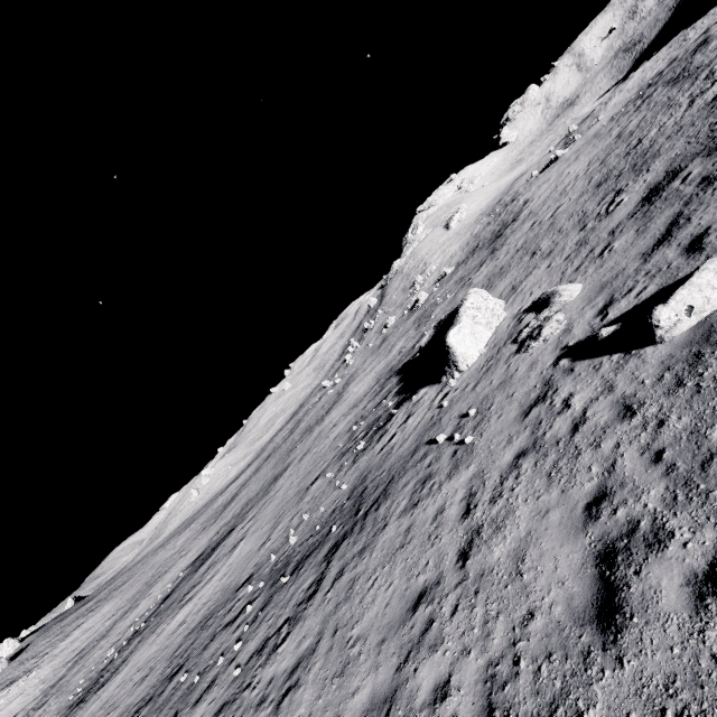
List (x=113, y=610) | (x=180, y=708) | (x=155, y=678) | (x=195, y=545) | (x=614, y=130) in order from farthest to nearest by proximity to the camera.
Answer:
(x=113, y=610), (x=195, y=545), (x=614, y=130), (x=155, y=678), (x=180, y=708)

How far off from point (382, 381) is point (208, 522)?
1263 inches

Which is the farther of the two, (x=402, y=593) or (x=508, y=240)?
(x=508, y=240)

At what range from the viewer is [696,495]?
16.7 feet

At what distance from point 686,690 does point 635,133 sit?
35.0 m

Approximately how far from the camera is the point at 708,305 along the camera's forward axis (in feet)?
24.7

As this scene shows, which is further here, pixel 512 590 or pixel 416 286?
pixel 416 286

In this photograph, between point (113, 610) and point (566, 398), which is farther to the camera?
point (113, 610)

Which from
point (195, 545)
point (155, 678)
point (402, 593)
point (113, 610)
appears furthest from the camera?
point (113, 610)

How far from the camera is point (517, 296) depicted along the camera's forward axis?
20.0 m

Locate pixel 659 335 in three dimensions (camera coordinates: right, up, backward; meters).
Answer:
(6.70, 0.51, -7.98)

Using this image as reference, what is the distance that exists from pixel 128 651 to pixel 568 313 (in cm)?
3438

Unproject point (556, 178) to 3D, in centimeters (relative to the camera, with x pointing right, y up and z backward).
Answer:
(2306, 2097, -4181)

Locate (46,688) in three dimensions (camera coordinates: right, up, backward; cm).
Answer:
(-3052, -3227, -3506)

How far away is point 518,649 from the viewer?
17.5ft

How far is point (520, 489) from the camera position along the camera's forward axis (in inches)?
311

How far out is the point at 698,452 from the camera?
5.52 metres

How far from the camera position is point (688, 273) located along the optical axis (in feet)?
27.2

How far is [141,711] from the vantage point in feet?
47.8

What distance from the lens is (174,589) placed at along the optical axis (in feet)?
97.9

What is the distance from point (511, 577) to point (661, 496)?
9.04 feet

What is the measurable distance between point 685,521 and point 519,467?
3601 mm

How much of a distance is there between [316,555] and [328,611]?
367 cm
